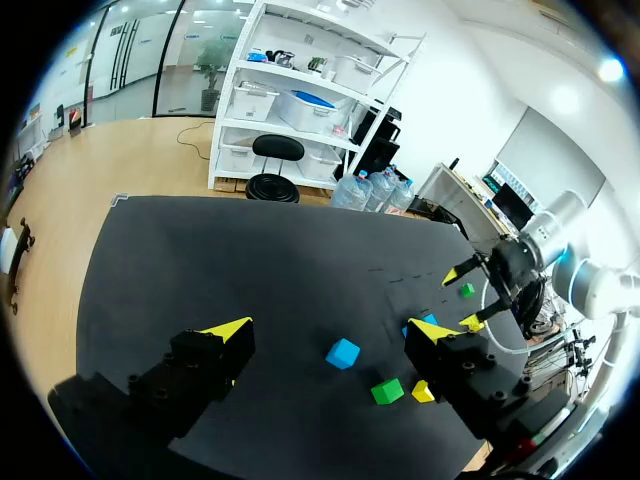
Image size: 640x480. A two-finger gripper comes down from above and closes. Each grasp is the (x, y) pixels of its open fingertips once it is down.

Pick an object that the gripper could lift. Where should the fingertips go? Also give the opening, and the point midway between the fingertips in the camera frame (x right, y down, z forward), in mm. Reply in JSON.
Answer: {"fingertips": [[363, 404], [401, 382]], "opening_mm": 78, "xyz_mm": [80, 217, 244]}

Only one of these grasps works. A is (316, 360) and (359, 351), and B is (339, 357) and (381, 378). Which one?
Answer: A

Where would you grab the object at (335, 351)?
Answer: [[322, 346], [354, 364]]

